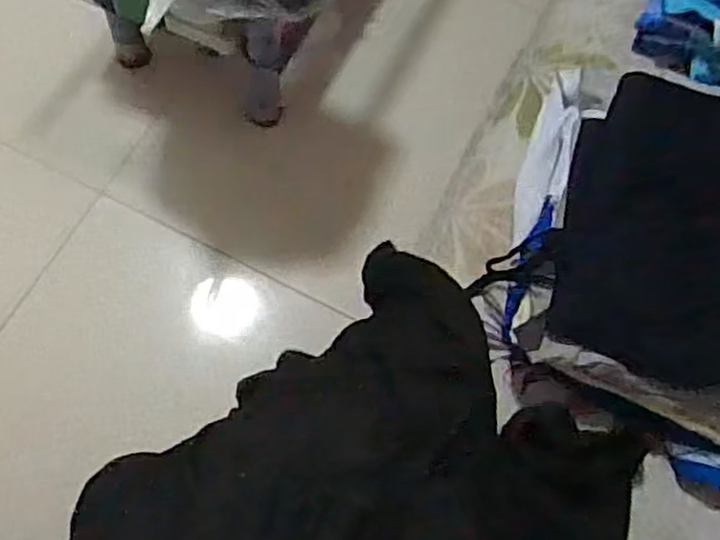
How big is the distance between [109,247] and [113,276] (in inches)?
2.11

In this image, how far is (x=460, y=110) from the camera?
4.312ft

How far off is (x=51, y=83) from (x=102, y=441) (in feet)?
2.502

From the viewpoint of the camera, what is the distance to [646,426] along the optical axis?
27.22 inches

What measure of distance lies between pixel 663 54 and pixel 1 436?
3.648ft

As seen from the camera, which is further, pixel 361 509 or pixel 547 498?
pixel 547 498

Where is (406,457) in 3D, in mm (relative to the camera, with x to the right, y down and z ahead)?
(36, 158, 612)

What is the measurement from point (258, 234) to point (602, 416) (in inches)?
34.63

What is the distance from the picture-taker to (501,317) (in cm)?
73.8

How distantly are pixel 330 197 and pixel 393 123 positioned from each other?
210mm

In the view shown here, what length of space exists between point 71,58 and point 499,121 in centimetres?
95.1

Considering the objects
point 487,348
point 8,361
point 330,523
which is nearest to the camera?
point 330,523

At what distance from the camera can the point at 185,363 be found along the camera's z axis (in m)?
1.198

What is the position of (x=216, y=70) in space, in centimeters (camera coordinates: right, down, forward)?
(-28.3, -39.1, 131.9)

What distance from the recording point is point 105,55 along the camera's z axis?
137.1cm

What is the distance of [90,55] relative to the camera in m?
1.369

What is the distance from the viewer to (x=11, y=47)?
4.556ft

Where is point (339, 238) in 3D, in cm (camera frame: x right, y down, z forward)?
(-4.7, -6.4, 136.9)

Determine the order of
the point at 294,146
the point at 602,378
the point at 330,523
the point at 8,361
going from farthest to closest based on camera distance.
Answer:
1. the point at 294,146
2. the point at 8,361
3. the point at 602,378
4. the point at 330,523

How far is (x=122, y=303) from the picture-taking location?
1.181 m

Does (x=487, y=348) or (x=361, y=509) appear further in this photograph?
(x=487, y=348)

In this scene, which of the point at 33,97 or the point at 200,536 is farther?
the point at 33,97

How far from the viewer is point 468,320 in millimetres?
735
